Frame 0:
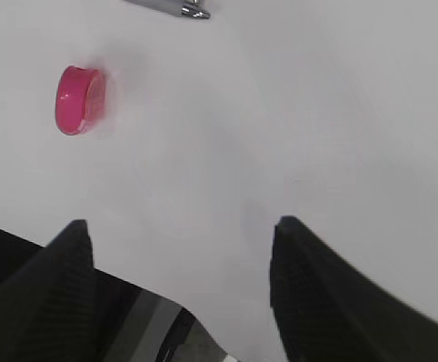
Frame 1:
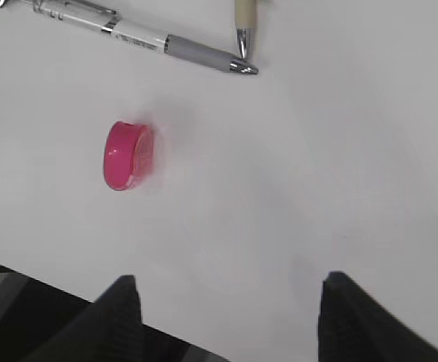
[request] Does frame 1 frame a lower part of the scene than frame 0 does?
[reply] no
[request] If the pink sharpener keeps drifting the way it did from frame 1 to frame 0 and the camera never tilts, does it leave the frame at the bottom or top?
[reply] top
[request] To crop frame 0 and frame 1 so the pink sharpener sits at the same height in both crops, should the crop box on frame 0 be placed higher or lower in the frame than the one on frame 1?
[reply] higher
